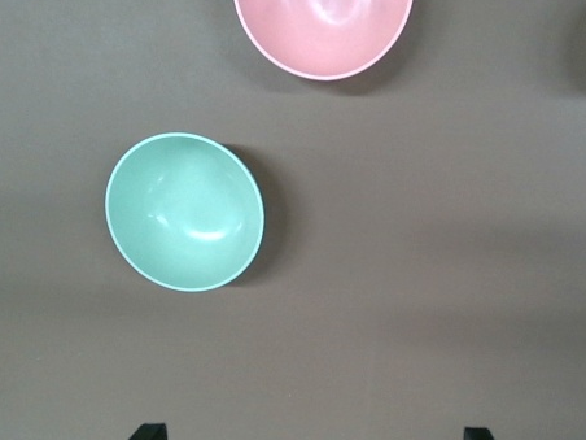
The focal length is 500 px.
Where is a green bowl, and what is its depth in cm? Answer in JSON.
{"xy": [184, 208], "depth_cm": 46.2}
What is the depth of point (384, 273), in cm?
47.9
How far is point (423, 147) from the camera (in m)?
0.45
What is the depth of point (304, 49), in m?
0.41
